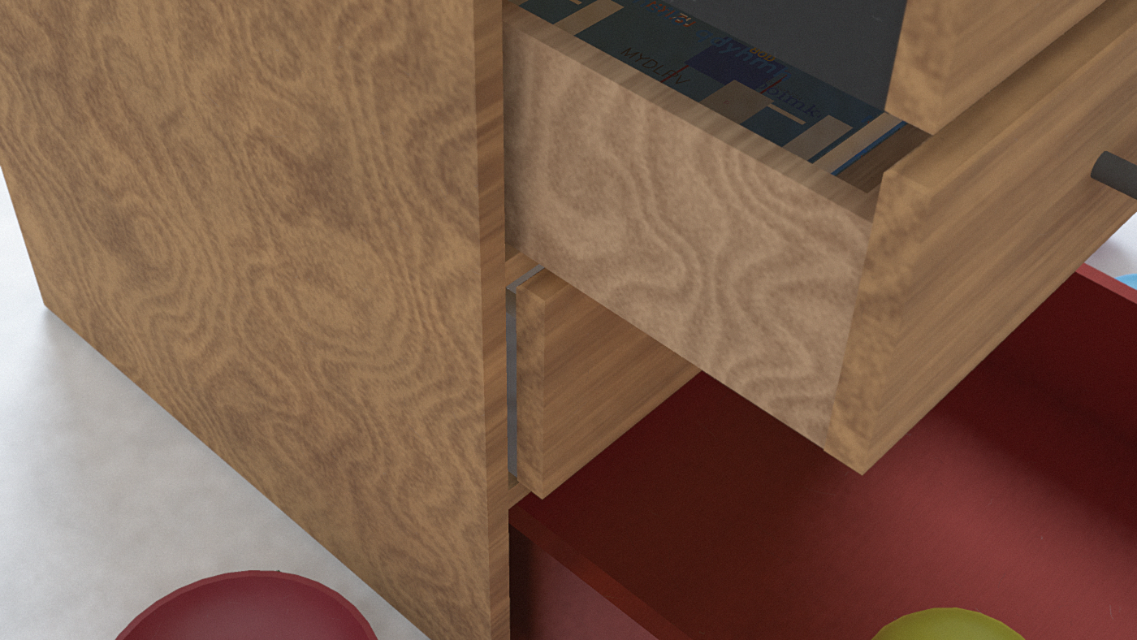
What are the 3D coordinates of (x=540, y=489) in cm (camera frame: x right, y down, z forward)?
(-0.9, 5.7, 49.3)

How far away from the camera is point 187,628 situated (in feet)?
1.901

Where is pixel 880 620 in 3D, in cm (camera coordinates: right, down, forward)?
(12.6, 12.1, 58.8)

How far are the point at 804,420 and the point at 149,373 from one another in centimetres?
38.5

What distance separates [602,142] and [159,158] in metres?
0.226

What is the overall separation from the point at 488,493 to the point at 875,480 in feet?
0.725

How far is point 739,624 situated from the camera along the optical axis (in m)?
0.585

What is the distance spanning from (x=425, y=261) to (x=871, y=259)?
157mm

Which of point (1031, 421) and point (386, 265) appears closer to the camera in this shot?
point (386, 265)

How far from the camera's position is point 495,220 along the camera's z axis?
41.2 centimetres

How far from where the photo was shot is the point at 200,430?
0.659 m

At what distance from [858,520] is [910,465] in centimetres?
4.1

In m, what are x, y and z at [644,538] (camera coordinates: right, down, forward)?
(0.032, 0.092, 0.615)

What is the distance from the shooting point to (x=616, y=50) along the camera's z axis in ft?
1.565

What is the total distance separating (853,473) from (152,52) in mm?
343

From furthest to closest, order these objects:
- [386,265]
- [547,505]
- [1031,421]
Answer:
1. [1031,421]
2. [547,505]
3. [386,265]

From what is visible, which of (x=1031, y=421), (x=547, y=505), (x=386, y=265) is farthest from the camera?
(x=1031, y=421)

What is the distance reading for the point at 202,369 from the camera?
0.617 metres

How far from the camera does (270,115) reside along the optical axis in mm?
460

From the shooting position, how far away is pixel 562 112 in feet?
1.256

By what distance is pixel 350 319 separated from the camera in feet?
1.621
